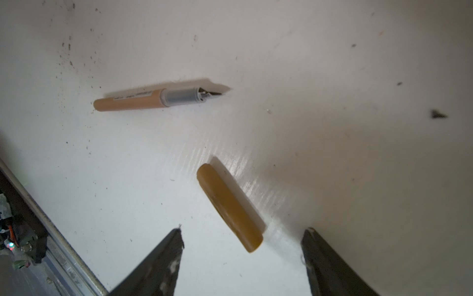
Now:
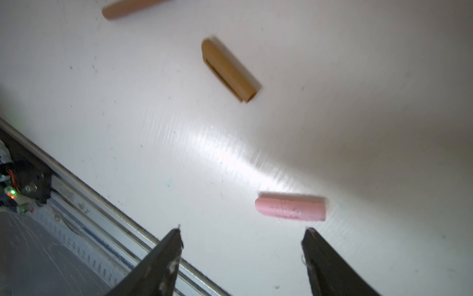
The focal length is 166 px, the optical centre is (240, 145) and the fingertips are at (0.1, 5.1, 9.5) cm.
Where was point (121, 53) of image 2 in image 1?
[113, 145]
